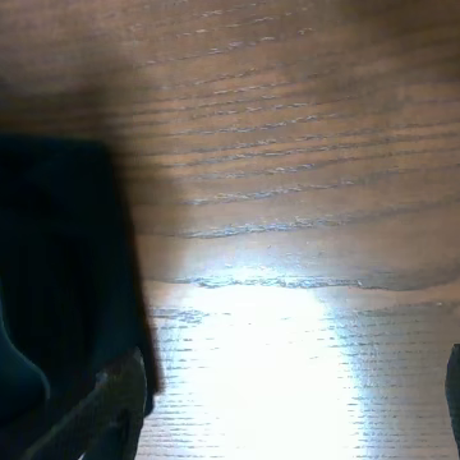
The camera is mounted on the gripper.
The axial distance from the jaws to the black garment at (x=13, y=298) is 5.6 cm.
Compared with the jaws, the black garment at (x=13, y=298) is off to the left.
